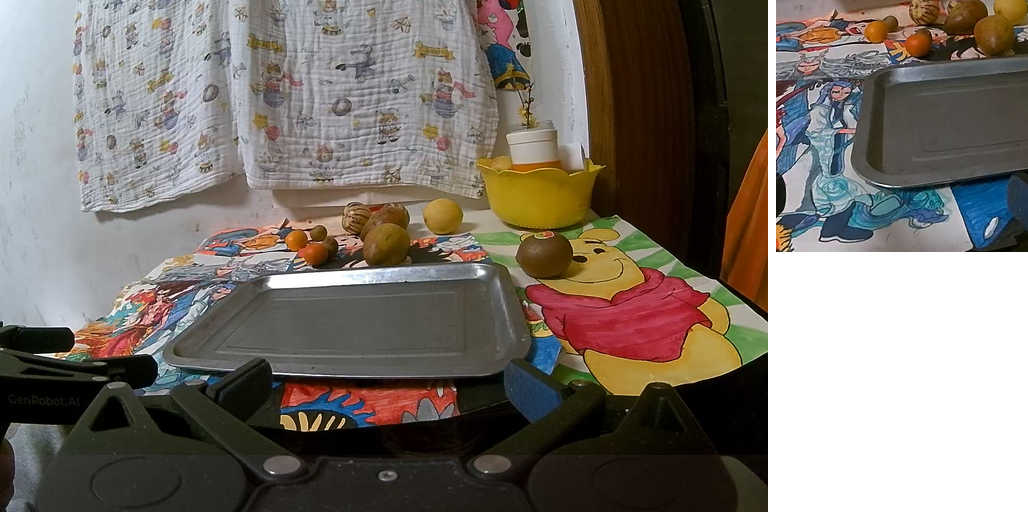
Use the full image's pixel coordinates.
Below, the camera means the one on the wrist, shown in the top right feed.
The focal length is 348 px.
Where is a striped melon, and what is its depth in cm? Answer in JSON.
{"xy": [923, 7], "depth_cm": 55.6}
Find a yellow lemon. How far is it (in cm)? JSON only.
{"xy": [1011, 7], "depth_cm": 53.4}
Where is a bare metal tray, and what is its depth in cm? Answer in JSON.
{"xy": [1025, 123], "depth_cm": 29.9}
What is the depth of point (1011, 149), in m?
0.269
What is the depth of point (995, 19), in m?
0.431
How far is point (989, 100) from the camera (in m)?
0.342
